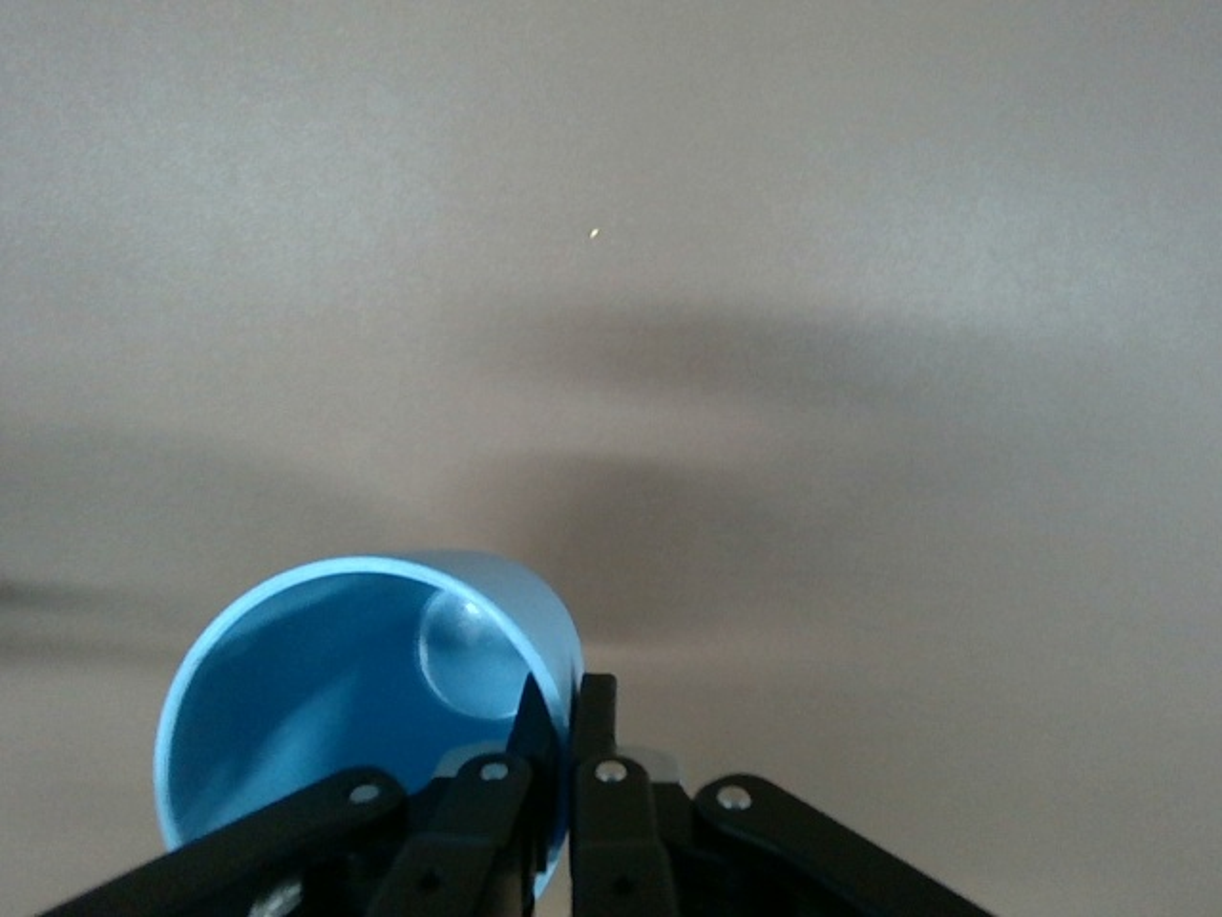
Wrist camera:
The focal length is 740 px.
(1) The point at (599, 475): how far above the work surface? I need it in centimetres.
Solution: Its height is 0.0 centimeters.
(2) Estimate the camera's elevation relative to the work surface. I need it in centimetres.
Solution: It's 29.6 centimeters up.
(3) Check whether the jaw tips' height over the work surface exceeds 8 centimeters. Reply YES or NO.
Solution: YES
